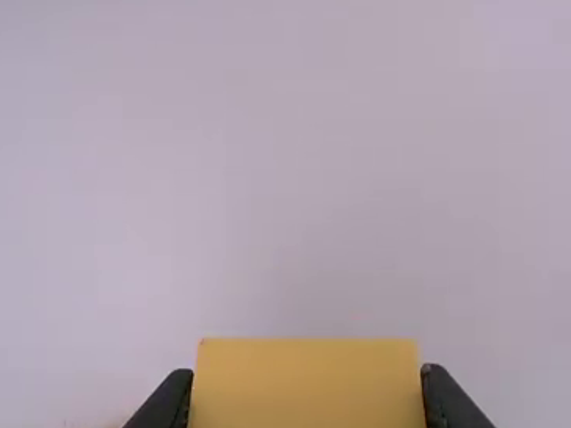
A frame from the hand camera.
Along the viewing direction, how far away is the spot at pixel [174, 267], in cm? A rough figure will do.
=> about 23 centimetres
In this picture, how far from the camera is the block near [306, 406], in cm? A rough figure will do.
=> about 9 centimetres
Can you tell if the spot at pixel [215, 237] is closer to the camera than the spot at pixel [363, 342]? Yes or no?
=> no
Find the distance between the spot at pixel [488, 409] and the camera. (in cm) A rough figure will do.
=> about 23 centimetres
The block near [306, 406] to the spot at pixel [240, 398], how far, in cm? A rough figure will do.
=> about 1 centimetre
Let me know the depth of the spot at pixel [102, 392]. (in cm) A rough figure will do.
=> about 23 centimetres
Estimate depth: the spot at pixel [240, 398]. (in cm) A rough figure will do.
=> about 9 centimetres
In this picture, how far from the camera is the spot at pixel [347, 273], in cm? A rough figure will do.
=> about 24 centimetres
